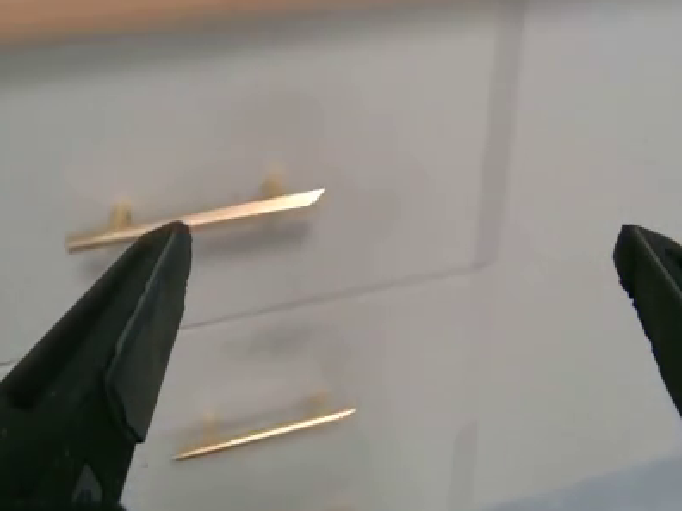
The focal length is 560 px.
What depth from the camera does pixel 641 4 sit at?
333mm

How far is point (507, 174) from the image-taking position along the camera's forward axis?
1.302 feet

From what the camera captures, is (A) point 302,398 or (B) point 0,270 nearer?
(B) point 0,270

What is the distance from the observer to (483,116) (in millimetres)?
362

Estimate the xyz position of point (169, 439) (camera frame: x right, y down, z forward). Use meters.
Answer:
(-0.145, 0.157, 0.485)

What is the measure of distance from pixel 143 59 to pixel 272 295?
0.186m

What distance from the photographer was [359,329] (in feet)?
1.506

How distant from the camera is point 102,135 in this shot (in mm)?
314

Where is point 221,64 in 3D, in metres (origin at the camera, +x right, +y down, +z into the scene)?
(-0.064, -0.102, 0.304)

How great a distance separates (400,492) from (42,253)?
465 millimetres

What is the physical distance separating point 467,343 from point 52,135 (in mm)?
361

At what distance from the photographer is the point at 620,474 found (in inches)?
30.31

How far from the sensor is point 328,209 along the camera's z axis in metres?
0.380

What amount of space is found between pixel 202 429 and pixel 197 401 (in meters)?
0.037

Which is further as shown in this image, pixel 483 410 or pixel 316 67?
pixel 483 410

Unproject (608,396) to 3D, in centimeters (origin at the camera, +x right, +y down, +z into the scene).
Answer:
(30.4, 16.0, 62.5)

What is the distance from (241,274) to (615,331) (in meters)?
0.379

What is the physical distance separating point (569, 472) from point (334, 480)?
334 millimetres

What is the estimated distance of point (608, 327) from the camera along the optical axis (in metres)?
0.541

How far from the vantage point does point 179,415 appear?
0.470 m

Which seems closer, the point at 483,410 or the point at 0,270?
the point at 0,270
